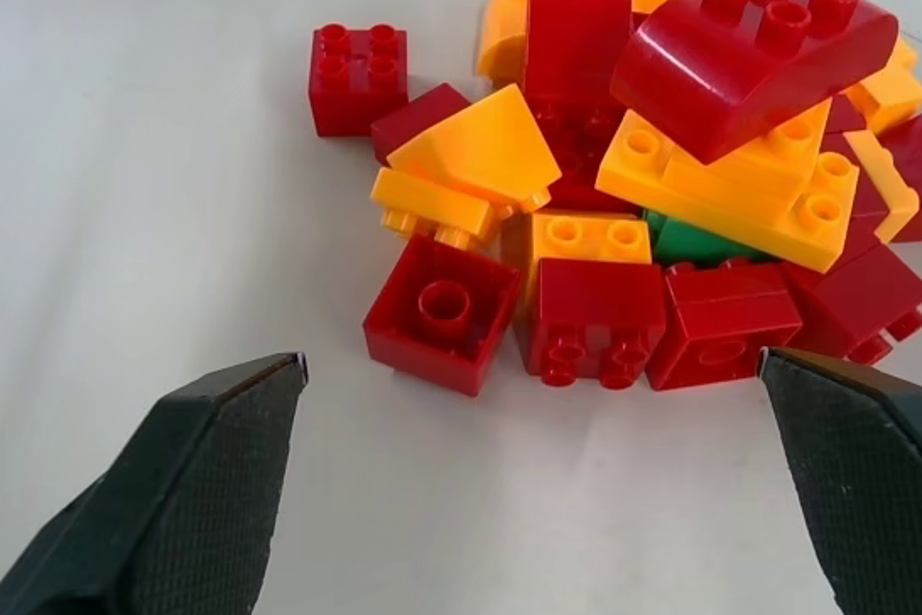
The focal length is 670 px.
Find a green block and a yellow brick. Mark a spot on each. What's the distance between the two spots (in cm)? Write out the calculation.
Green block: at (677, 242), depth: about 17.0 cm
Yellow brick: at (487, 151), depth: about 17.4 cm
Difference in the image plane: about 5.5 cm
Depth difference = 17.4 - 17.0 = 0.4 cm
Distance = sqrt(difference in the image plane^2 + depth difference^2) = sqrt(5.5^2 + 0.4^2) = 5.5 cm
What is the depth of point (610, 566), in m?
0.160
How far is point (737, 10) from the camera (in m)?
0.127
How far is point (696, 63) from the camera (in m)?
0.125
